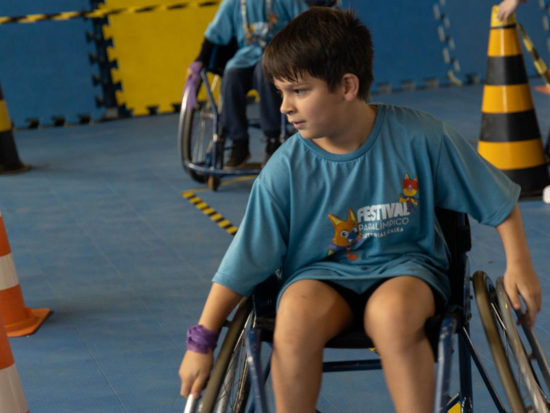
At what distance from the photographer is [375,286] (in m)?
2.07

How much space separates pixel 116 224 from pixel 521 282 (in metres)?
3.44

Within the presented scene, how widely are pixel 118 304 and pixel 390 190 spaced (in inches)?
81.2

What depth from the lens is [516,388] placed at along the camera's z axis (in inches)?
72.9

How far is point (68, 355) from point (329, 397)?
3.18 ft

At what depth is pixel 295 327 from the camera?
1.95m

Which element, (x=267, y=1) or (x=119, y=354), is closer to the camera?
(x=119, y=354)

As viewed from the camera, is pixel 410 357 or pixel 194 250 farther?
pixel 194 250

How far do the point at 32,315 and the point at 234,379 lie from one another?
1844 mm

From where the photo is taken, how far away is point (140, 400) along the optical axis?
3024 mm

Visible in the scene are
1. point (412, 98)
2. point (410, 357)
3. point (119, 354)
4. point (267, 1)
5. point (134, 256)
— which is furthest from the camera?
point (412, 98)

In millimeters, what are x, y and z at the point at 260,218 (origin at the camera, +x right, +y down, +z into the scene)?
(-30, 24, 2123)

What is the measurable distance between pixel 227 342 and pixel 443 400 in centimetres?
42

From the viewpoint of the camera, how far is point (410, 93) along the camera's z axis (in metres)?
8.86

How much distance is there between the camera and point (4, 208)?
5690mm

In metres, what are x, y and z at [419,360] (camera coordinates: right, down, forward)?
(0.27, 0.29, 1.92)

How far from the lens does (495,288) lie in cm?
208

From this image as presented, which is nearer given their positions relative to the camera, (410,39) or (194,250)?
(194,250)

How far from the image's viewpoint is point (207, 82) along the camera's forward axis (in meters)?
5.65

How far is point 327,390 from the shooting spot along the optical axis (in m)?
3.03

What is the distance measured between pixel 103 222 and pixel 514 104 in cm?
213

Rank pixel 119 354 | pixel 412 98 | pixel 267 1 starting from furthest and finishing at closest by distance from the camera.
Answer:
pixel 412 98, pixel 267 1, pixel 119 354

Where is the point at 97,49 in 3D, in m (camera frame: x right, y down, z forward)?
(-1.50, -1.33, 8.97)
